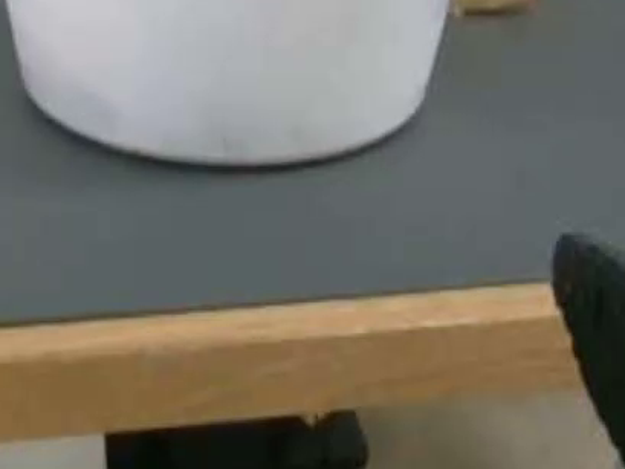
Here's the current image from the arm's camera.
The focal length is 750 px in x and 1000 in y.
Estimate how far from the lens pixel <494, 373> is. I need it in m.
roughly 0.267 metres
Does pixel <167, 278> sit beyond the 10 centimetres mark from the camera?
yep
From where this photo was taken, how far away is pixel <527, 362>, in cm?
roughly 26.9 centimetres
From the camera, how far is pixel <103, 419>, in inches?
roughly 8.9 inches
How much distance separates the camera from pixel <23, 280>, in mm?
roughly 239 millimetres
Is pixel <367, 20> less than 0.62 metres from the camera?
yep
